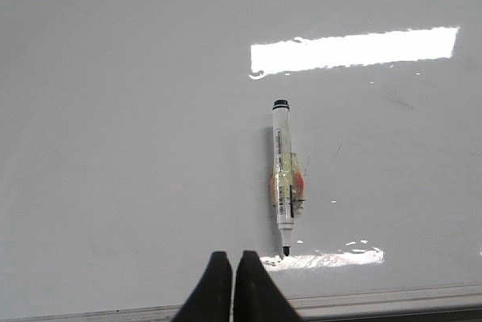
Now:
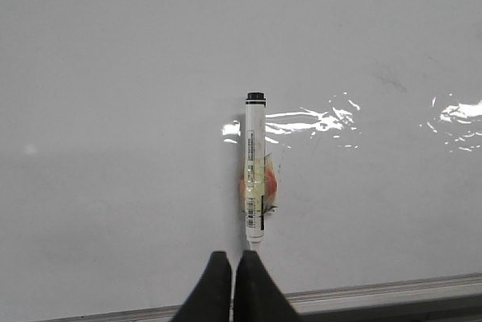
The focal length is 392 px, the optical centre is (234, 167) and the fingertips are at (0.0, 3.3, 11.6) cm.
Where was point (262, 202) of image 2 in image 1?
[291, 191]
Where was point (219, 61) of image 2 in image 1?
[249, 87]
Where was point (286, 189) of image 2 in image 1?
[312, 191]
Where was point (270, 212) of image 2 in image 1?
[299, 210]
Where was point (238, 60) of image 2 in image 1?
[264, 86]
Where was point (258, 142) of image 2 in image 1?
[285, 138]
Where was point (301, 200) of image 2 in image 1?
[328, 200]
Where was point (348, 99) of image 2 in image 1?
[363, 115]
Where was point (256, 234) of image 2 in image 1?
[286, 221]
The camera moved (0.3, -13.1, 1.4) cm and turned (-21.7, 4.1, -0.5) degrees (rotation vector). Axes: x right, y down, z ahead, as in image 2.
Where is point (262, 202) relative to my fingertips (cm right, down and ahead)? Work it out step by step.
Match in image 1: (291, 191)
Lens distortion: small
Without the rotation = (291, 191) rotated by (21.7, -4.1, 0.5) degrees = (265, 39)
Parallax in y = 39 − 202 = -163 px
Pixels from centre = 39 − 167 = -128 px
Depth = (focal length × move down − pixels from centre × move ahead) ÷ parallax = (392 × (-13.1) − (-128) × 1.4) ÷ (-163) = (-5135.2 − (-179.2)) ÷ (-163) = -4956 ÷ (-163) = 30.4 cm
Right of the camera = (x − centre x) × depth ÷ focal length = (262 − 234) × 30.4 ÷ 392 = 2.2 cm
Down from the camera = (y − centre y) × depth ÷ focal length = (202 − 167) × 30.4 ÷ 392 = 2.7 cm
Offset = (right, down, depth) − fingertips = (2.2, 2.7, 30.4) − (0.0, 3.3, 11.6) = (2.2, -0.6, 18.8) cm
Between the fingers? no
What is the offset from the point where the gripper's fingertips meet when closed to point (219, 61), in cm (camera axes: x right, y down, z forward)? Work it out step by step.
Match in image 1: (249, 87)
Lens distortion: small
Without the rotation = (249, 87) rotated by (21.7, -4.1, 0.5) degrees = (222, -90)
Parallax in y = -90 − 61 = -151 px
Pixels from centre = -90 − 167 = -257 px
Depth = (focal length × move down − pixels from centre × move ahead) ÷ parallax = (392 × (-13.1) − (-257) × 1.4) ÷ (-151) = (-5135.2 − (-359.8)) ÷ (-151) = -4775.4 ÷ (-151) = 31.6 cm
Right of the camera = (x − centre x) × depth ÷ focal length = (219 − 234) × 31.6 ÷ 392 = -1.2 cm
Down from the camera = (y − centre y) × depth ÷ focal length = (61 − 167) × 31.6 ÷ 392 = -8.5 cm
Offset = (right, down, depth) − fingertips = (-1.2, -8.5, 31.6) − (0.0, 3.3, 11.6) = (-1.2, -11.8, 20.0) cm
Between the fingers? no
